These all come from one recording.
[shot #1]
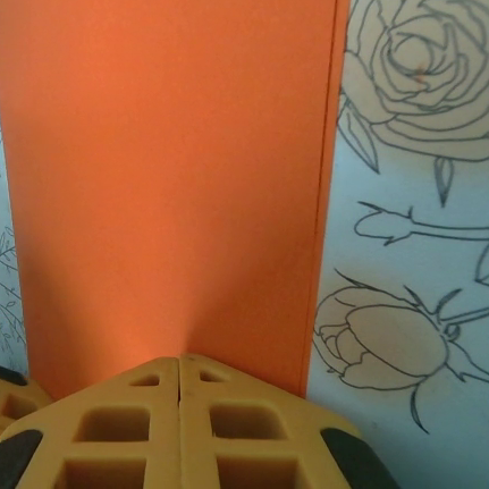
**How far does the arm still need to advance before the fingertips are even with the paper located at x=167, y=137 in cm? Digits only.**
1.4

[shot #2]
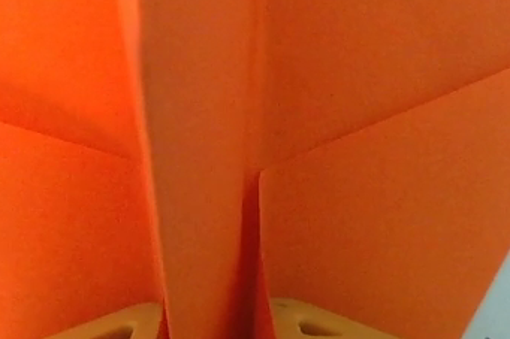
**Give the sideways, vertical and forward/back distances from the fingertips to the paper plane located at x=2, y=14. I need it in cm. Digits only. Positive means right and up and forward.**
-2.8, 5.0, 0.5

